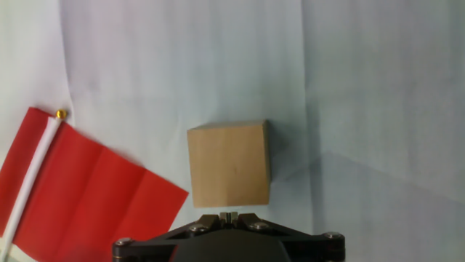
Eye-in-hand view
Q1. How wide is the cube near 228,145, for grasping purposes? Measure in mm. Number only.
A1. 60

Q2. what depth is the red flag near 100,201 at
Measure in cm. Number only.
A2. 31.9

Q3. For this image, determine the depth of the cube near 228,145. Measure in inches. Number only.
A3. 9.7

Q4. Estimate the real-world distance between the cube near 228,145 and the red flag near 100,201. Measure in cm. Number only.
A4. 15.6

